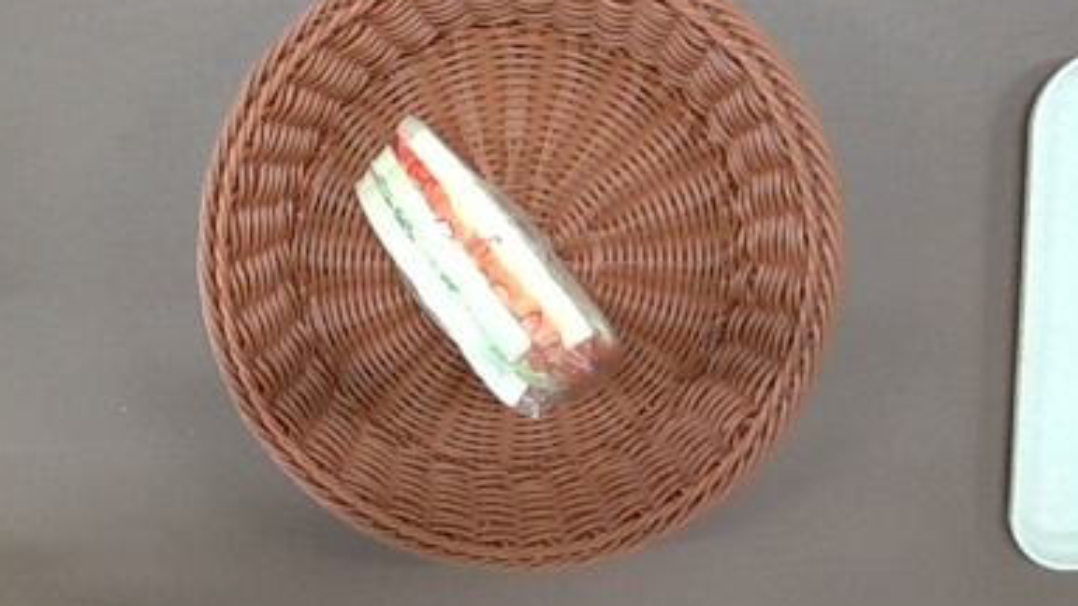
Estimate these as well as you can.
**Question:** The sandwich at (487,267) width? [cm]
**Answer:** That'd be about 5.5 cm.

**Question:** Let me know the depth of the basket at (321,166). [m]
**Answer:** Roughly 0.529 m from the viewpoint.

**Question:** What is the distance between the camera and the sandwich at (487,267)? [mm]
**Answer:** I'd say 452 mm.

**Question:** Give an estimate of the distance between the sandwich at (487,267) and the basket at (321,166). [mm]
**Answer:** 126 mm

